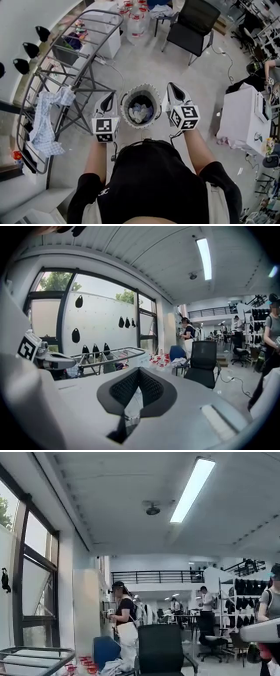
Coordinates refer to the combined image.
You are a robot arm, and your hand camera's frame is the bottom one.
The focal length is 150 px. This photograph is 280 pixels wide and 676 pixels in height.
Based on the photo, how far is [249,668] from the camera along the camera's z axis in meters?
1.97

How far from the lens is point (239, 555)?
3.92 metres

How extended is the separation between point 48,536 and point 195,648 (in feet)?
12.64

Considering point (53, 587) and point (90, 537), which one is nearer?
point (53, 587)

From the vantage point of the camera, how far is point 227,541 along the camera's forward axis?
3.83 meters

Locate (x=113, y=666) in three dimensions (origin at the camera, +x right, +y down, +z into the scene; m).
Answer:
(-0.262, 1.056, 1.307)

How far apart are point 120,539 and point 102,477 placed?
174.3 cm

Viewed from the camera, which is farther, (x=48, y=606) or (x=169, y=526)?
(x=169, y=526)

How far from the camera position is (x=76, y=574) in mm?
2206

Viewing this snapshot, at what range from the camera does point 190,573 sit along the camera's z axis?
437.4cm

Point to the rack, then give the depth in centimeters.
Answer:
(10, 668), 55.9 centimeters

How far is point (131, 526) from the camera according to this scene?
3.15 meters

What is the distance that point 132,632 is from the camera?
6.089 feet

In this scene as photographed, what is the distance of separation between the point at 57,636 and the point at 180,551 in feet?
10.49

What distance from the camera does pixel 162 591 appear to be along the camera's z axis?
4.16 meters

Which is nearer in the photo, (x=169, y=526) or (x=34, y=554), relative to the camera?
(x=34, y=554)

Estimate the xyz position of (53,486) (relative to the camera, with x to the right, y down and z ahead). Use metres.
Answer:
(-0.983, -1.005, 1.695)

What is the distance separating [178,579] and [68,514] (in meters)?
3.21
